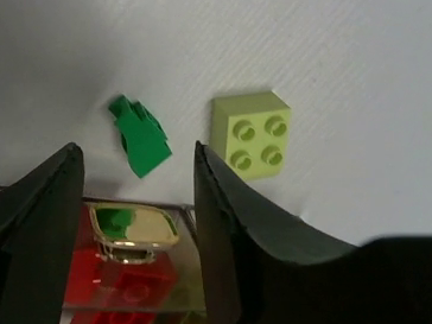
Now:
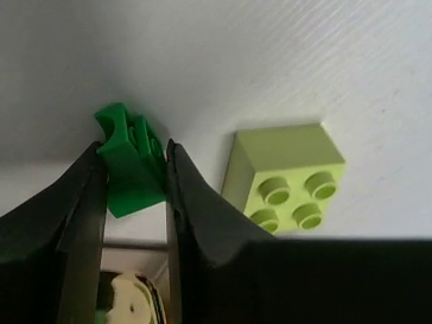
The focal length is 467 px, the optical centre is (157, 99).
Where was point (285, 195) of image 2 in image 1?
[251, 132]
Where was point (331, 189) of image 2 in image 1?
[283, 127]
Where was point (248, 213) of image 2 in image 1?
[229, 153]
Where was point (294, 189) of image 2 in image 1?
[258, 129]
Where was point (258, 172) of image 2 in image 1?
[230, 116]
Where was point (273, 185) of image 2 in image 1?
[242, 124]
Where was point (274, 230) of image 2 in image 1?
[249, 166]
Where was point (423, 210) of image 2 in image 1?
[368, 172]
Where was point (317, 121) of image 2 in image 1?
[269, 89]
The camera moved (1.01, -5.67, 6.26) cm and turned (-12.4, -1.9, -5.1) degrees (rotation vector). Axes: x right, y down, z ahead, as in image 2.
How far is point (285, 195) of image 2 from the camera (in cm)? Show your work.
Match in image 1: (251, 132)
Lens distortion: small
Corrected for the turn = (251, 132) rotated by (12.4, 1.9, 5.1) degrees = (269, 39)
Shift in y = 39 - 195 = -156 px
Pixels from centre = 39 - 99 = -60 px
Depth = (focal length × move down - pixels from centre × move ahead) / shift = (467 × (-5.67) - (-60) × 6.26) / (-156) = (-2647.89 - (-375.6)) / (-156) = -2272.29 / (-156) = 14.6 cm
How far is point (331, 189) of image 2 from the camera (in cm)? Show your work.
Match in image 1: (283, 127)
Lens distortion: small
Corrected for the turn = (283, 127) rotated by (12.4, 1.9, 5.1) degrees = (302, 37)
Shift in y = 37 - 189 = -152 px
Pixels from centre = 37 - 99 = -62 px
Depth = (focal length × move down - pixels from centre × move ahead) / shift = (467 × (-5.67) - (-62) × 6.26) / (-152) = (-2647.89 - (-388.12)) / (-152) = -2259.77 / (-152) = 14.9 cm
